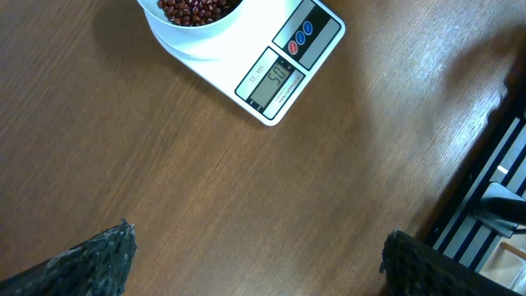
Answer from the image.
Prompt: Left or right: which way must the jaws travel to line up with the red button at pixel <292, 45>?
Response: From what I can see, right.

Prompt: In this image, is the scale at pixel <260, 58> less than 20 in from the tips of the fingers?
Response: yes

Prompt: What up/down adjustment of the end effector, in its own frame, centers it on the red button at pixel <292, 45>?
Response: The gripper should go 1.7 in up.

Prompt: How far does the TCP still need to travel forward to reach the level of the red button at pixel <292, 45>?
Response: Approximately 10.3 in.

